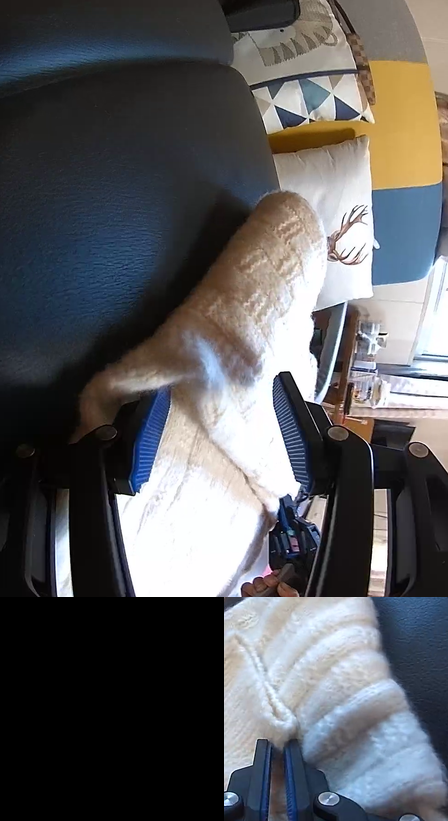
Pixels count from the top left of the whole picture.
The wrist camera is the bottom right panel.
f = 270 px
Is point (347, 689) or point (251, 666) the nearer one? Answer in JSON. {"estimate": "point (347, 689)"}
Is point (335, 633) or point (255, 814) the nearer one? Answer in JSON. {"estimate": "point (255, 814)"}
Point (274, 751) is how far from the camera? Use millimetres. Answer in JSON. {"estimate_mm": 124}
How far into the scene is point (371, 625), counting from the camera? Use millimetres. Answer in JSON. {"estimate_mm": 122}
